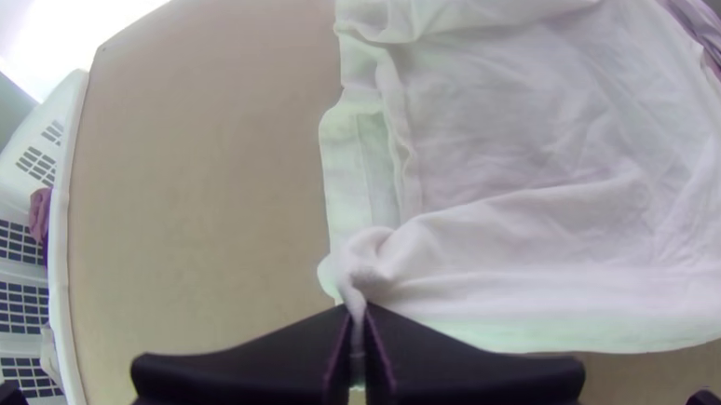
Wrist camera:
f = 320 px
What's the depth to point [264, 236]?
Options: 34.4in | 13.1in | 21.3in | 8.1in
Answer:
8.1in
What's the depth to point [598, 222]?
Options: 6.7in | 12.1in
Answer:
6.7in
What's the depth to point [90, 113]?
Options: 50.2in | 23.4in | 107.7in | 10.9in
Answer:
10.9in
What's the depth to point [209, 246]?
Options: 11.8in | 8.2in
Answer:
8.2in
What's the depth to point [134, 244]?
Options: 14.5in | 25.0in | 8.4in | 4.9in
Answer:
8.4in
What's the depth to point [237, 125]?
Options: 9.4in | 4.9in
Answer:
9.4in
